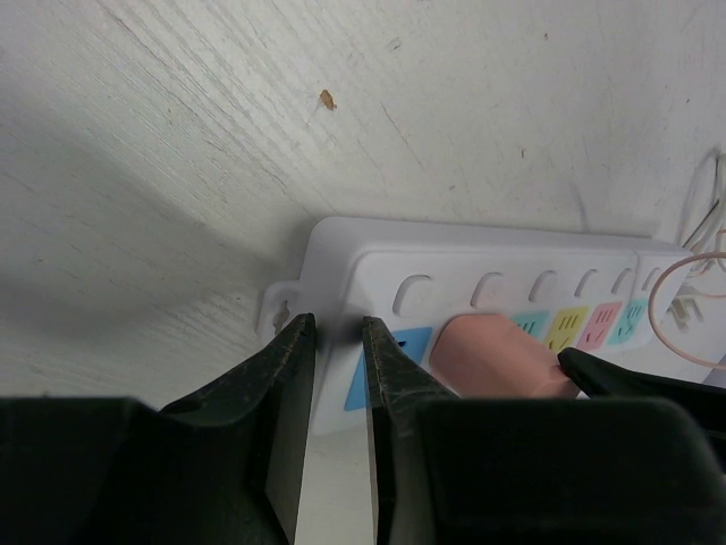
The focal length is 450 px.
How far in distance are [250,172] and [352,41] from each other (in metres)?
0.050

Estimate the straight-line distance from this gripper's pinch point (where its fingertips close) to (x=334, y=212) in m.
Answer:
0.041

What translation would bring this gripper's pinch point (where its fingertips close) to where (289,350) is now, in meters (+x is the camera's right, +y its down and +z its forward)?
(-0.011, 0.001, -0.039)

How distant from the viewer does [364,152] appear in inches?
6.08

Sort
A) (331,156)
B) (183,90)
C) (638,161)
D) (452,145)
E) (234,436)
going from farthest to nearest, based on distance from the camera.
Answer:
(638,161)
(452,145)
(331,156)
(183,90)
(234,436)

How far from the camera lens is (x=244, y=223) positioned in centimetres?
14.2

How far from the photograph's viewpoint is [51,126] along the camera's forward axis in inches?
4.06

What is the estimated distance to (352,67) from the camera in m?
0.137

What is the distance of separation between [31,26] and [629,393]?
0.644ft

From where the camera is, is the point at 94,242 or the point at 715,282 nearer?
the point at 94,242

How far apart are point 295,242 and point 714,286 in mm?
538

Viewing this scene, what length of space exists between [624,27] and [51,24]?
0.223m

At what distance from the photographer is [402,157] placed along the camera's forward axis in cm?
16.4

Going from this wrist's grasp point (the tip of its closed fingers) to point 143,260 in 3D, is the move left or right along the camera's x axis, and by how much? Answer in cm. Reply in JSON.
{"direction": "left", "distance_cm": 5.6}

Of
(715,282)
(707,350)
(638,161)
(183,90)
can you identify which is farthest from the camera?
(707,350)

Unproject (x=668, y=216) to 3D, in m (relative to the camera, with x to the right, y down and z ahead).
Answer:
(0.234, -0.045, 0.328)

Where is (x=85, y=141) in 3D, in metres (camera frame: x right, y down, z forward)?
(-0.066, -0.033, 0.108)

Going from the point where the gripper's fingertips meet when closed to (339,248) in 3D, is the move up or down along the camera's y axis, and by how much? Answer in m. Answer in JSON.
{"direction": "up", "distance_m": 0.026}

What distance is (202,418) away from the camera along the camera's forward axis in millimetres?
65

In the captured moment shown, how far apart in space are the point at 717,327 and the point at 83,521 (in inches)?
30.01

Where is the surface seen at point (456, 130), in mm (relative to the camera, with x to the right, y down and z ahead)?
(40, -57, 173)

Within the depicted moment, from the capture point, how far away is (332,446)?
0.226 m

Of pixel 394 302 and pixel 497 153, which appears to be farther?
pixel 497 153

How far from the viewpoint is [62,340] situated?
127mm

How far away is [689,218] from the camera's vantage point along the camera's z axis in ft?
1.156
